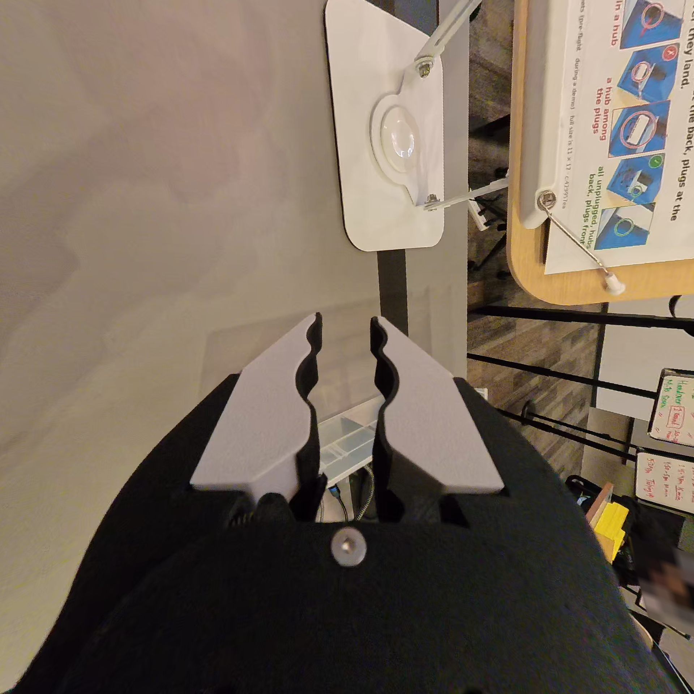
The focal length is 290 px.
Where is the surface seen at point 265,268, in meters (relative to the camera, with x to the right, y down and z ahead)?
(-0.075, -0.072, 0.266)

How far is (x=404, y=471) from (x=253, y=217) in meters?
0.252

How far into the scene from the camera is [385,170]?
1.049 ft

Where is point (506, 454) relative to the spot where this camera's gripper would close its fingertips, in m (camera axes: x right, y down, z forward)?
(0.038, 0.041, -0.083)

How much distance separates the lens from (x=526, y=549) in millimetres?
53

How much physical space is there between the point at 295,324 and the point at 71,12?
24.1 cm

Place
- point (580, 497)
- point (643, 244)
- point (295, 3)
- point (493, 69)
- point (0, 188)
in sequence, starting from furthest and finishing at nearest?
point (580, 497) > point (493, 69) > point (295, 3) > point (643, 244) > point (0, 188)

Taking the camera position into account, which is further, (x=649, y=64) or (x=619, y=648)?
(x=649, y=64)

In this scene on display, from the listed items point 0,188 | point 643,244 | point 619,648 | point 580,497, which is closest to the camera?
point 619,648

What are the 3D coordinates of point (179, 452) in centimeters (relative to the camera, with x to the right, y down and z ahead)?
(-4.0, 2.5, 6.9)

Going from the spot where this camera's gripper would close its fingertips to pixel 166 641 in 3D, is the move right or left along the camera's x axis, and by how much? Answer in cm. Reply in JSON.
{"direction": "left", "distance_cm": 2.5}

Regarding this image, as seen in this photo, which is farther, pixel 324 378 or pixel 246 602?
pixel 324 378

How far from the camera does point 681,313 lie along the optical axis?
292.6 cm

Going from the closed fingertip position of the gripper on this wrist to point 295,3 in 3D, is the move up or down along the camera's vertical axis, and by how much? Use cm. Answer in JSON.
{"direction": "up", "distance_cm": 27.5}

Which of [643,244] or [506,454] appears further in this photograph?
[643,244]

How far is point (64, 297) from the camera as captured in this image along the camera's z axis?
0.191 metres

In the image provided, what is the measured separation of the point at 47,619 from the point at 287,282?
0.314 m

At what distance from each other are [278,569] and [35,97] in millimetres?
279

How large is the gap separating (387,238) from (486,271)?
1840 millimetres

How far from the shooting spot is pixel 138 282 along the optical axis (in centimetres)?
21.3

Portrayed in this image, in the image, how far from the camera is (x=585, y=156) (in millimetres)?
190

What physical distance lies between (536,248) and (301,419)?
0.749ft

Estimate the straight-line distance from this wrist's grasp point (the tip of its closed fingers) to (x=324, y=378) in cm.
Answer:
18.1

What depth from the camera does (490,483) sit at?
6.4 cm

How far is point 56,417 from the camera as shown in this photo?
0.198 m

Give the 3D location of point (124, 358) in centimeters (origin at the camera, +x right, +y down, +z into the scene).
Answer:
(-16.5, 0.8, 21.5)

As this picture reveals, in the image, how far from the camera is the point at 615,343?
3511 mm
